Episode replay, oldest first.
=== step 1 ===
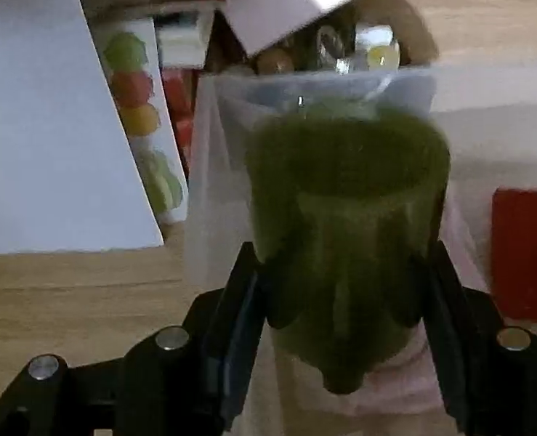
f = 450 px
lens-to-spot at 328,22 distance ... 21.5 centimeters.
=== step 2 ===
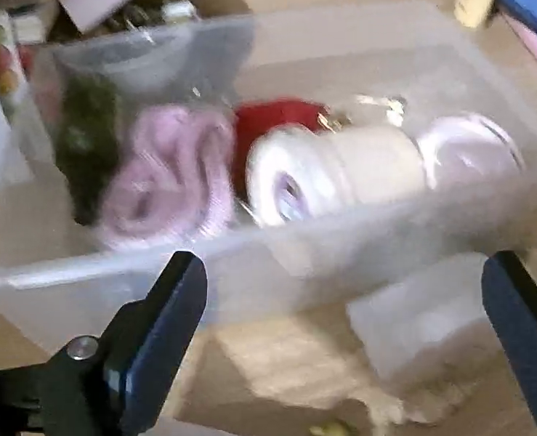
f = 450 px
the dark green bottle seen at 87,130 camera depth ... 22.5 centimeters.
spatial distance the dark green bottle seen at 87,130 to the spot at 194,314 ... 15.7 centimeters.
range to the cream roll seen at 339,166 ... 18.3 centimeters.
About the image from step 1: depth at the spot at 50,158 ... 17.7 centimeters.
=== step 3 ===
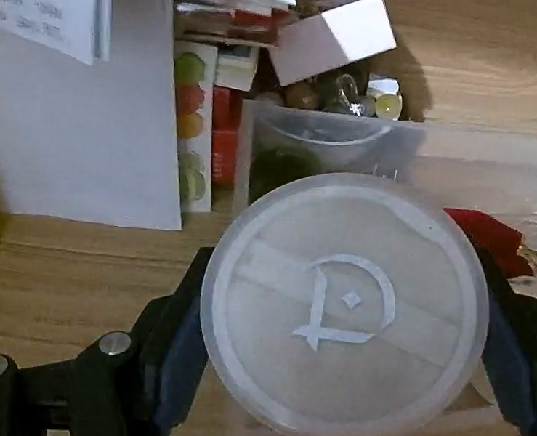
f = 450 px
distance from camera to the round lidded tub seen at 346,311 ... 8.7 centimeters.
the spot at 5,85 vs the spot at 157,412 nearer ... The spot at 157,412.
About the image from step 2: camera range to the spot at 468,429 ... 16.9 centimeters.
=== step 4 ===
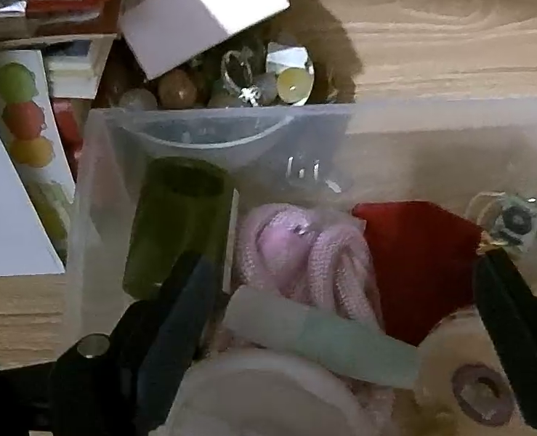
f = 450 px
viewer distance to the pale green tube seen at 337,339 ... 15.1 centimeters.
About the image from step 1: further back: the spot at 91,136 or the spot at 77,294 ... The spot at 77,294.
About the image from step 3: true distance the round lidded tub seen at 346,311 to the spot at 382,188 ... 3.0 centimeters.
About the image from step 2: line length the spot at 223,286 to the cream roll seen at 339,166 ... 6.8 centimeters.
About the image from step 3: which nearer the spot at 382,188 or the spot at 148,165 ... The spot at 382,188.
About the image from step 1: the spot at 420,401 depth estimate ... 14.8 centimeters.
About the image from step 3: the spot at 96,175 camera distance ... 23.1 centimeters.
